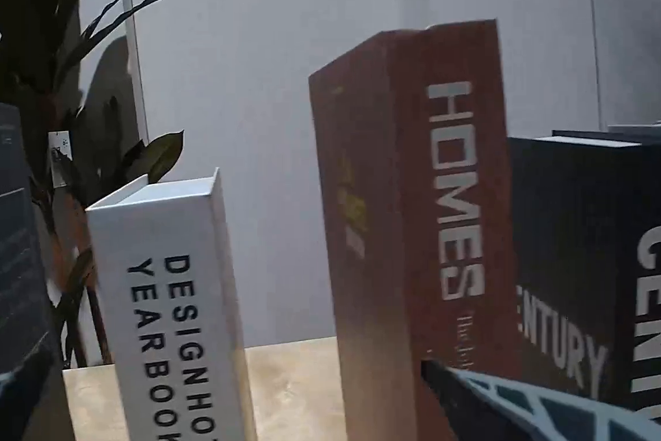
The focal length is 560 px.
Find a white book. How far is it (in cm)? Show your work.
Location: (204, 411)
Edges: (128, 435), (253, 417)
Apparent size = √((253 − 128)² + (435 − 417)²) = 126 px
Physical size ≈ 5.0 cm
Distance from the camera = focal length × physical size / apparent size = 560 × 5.0 / 126 = 22.2 cm
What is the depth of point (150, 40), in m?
1.593
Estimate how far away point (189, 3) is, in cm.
158.6
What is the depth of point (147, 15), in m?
1.583
